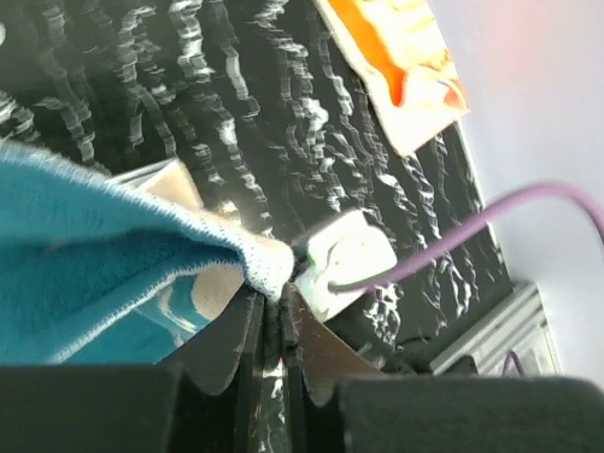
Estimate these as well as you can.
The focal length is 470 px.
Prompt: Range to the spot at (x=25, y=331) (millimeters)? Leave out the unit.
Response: 174

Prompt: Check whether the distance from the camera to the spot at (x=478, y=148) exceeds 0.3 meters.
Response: yep

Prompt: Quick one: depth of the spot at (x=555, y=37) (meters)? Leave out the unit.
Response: 0.642

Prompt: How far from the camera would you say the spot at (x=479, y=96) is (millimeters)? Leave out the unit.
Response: 752

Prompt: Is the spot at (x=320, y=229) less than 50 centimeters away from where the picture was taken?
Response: yep

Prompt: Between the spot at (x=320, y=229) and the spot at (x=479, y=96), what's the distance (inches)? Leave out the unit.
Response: 23.4

